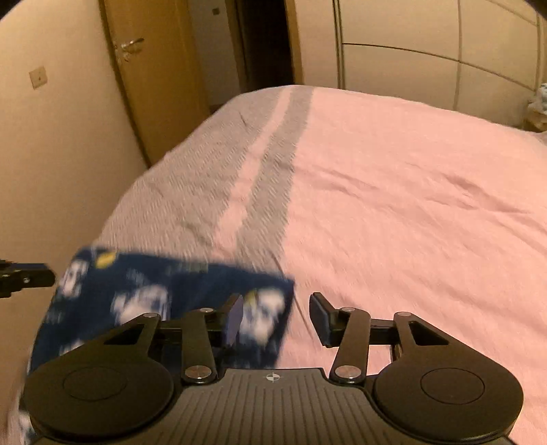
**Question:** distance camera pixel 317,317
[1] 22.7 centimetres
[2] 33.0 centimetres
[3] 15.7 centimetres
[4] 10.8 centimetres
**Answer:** 4

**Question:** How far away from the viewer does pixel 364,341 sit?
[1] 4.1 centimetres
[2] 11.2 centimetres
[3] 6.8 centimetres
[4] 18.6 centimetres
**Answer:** 3

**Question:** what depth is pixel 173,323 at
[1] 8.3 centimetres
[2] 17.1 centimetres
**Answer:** 1

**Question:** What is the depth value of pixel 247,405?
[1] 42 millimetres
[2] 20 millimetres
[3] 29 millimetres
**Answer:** 1

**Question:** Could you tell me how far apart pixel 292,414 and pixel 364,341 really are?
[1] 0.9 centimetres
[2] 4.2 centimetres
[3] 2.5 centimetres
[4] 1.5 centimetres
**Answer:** 2

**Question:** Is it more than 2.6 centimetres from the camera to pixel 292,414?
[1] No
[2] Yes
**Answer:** 2

